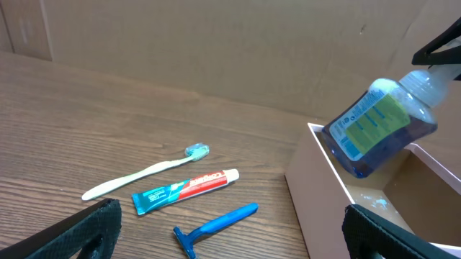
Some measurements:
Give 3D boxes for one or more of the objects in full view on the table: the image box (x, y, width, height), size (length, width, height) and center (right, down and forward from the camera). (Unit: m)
- toothpaste tube: [132, 169, 107, 46]; [0.141, 0.025, 0.019]; [-0.051, 0.080, 0.308] m

